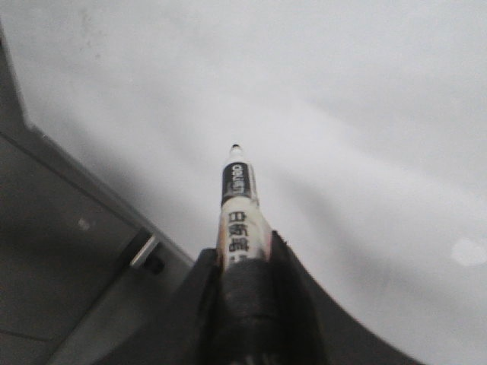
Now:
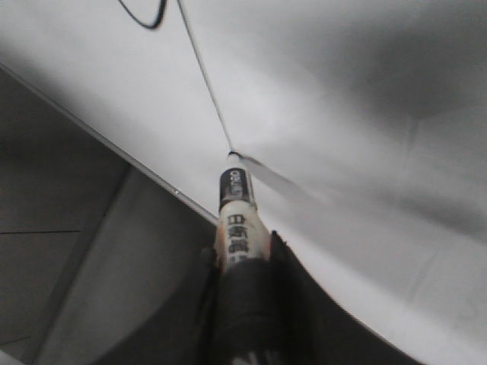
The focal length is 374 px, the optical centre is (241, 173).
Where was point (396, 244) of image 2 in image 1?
[405, 310]
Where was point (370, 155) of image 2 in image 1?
[398, 248]
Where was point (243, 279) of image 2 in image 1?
on the gripper
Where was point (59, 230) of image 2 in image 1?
[33, 329]
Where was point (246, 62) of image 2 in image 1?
[336, 194]
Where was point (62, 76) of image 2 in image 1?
[161, 184]
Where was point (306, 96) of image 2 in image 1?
[368, 214]
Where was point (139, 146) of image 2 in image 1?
[204, 241]
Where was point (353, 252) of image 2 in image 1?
[373, 323]
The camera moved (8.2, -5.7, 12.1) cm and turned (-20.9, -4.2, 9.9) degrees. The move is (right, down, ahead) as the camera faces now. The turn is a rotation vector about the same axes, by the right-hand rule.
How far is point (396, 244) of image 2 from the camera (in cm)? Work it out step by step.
Match in image 1: (405, 310)
Lens distortion: small
With the camera's turn undone = (405, 310) rotated by (20.9, 4.2, -9.9) degrees = (439, 139)
Disparity in y = 139 - 244 = -105 px
Pixels from centre = 139 - 173 = -34 px
Depth = (focal length * move down - pixels from centre * move ahead) / disparity = (374 * (-5.7) - (-34) * 12.1) / (-105) = (-2131.8 - (-411.4)) / (-105) = -1720.4 / (-105) = 16.4 cm
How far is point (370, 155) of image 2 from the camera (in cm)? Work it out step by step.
Match in image 1: (398, 248)
Lens distortion: small
With the camera's turn undone = (398, 248) rotated by (20.9, 4.2, -9.9) degrees = (432, 79)
Disparity in y = 79 - 155 = -76 px
Pixels from centre = 79 - 173 = -94 px
Depth = (focal length * move down - pixels from centre * move ahead) / disparity = (374 * (-5.7) - (-94) * 12.1) / (-76) = (-2131.8 - (-1137.4)) / (-76) = -994.4 / (-76) = 13.1 cm
